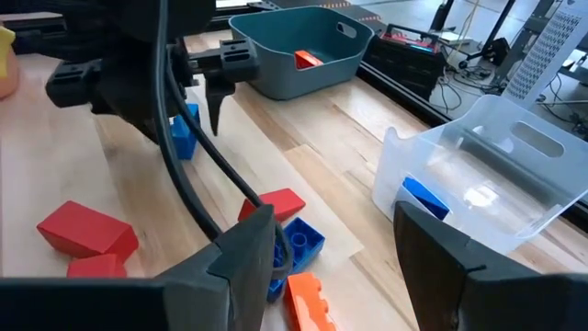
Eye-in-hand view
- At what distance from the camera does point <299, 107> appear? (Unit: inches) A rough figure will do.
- roughly 17 in
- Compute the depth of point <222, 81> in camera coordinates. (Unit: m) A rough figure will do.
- roughly 0.29 m
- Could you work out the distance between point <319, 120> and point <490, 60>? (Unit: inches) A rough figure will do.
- roughly 129 in
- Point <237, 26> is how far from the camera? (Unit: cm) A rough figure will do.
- roughly 45 cm
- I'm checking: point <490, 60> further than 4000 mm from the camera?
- no
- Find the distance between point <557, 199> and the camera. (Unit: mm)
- roughly 324 mm
